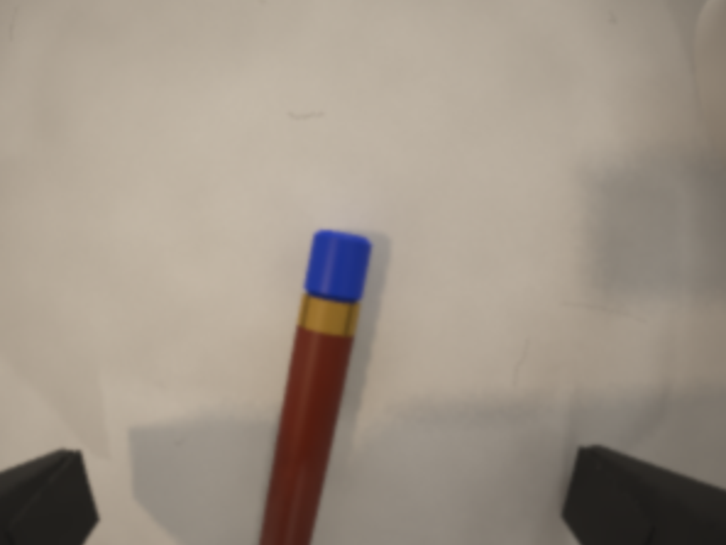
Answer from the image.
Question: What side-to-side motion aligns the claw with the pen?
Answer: Maybe 0.004 metres left.

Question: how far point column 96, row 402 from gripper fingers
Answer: The fingertips are 0.052 metres from point column 96, row 402.

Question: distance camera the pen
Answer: Roughly 0.072 metres.

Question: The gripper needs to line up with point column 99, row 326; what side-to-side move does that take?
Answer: 0.046 metres left or so.

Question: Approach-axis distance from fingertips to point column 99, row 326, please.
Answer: About 0.016 metres along the axis.

